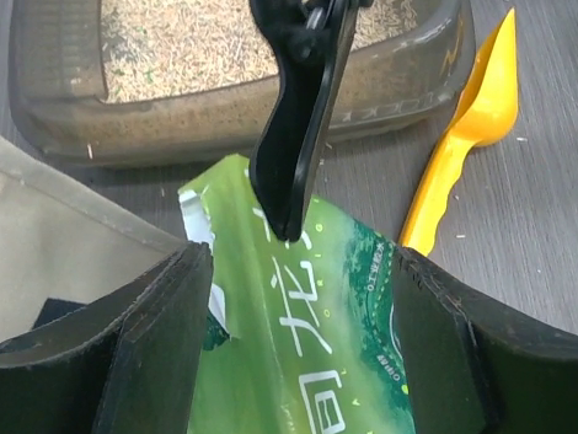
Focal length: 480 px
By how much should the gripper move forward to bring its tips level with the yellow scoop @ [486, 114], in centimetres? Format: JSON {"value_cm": 19.3}
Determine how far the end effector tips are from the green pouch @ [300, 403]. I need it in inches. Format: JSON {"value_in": 2.5}
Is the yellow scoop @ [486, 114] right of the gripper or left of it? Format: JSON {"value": "right"}
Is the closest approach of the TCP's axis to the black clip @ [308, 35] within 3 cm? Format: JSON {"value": false}
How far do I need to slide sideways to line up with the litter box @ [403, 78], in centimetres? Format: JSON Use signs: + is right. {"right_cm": 6.7}
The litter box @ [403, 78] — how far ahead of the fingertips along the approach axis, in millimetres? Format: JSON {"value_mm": 184}
